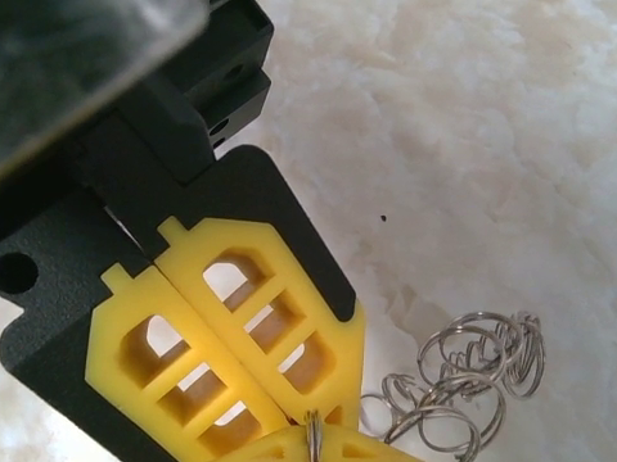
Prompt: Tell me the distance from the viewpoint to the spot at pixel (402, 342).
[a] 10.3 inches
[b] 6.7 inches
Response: a

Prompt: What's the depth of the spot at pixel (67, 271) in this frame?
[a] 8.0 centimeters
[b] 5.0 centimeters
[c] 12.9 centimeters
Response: a

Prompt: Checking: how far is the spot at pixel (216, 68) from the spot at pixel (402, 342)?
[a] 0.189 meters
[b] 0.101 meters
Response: a

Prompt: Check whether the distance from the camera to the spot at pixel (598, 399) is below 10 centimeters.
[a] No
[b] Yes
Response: a

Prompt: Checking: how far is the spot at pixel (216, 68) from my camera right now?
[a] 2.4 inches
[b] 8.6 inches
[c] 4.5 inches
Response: c

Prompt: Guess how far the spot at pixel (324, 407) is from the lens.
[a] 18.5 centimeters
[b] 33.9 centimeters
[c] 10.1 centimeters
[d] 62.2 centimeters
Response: c

